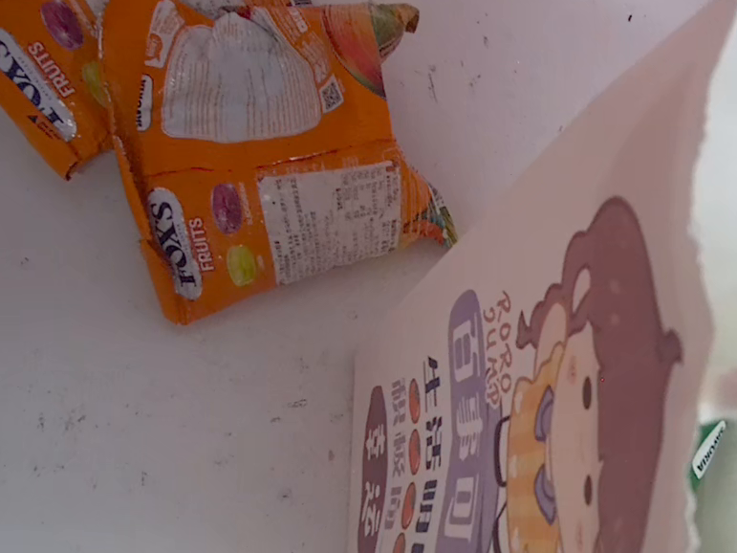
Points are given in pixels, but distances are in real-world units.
point (102, 274) to point (701, 325) straight line:
28.7cm.
point (64, 268) z-depth:
31.6cm.
nearer item, point (701, 325) vs point (102, 274):
Point (701, 325).
spatial distance point (281, 82) to point (3, 293):
13.3cm.
point (281, 82) depth (from camera):
31.5cm.
point (105, 151) camera range:
33.2cm.
point (3, 293) observed depth:
30.9cm.
